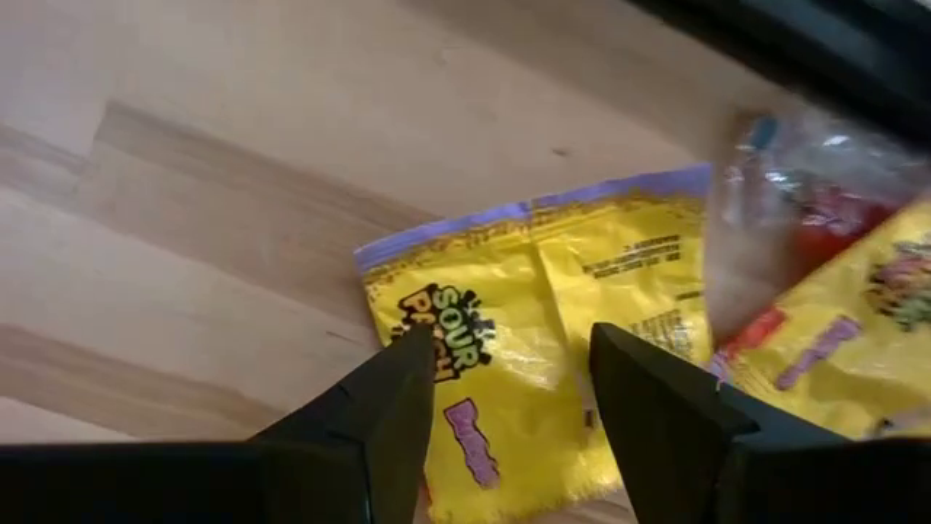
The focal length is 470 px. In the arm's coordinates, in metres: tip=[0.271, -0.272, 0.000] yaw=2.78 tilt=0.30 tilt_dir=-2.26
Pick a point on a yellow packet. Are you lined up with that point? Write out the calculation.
Yellow packet: pixel (531, 350)
Where the gripper would land: (520, 342)
Gap right in the image ≈ 0.003 m
Gap up in the image ≈ -0.001 m
Image right, in the arm's axes = (cos(yaw), sin(yaw)) = (cos(2.78), sin(2.78)) = (-0.935, 0.354)
Image up, in the arm's axes = (-sin(yaw), cos(yaw)) = (-0.354, -0.935)
Move = gap right × image right + gap up × image up = 0.003 × (-0.935, 0.354) + (-0.001) × (-0.354, -0.935) = (-0.002, 0.002) m
Goal = tip + move = (0.271, -0.272) + (-0.002, 0.002) = (0.269, -0.270) m
Length of the move = √((-0.002)² + 0.002²) = 0.003 m
Lined up (within 0.02 m)? 0.003 < 0.02, so yes
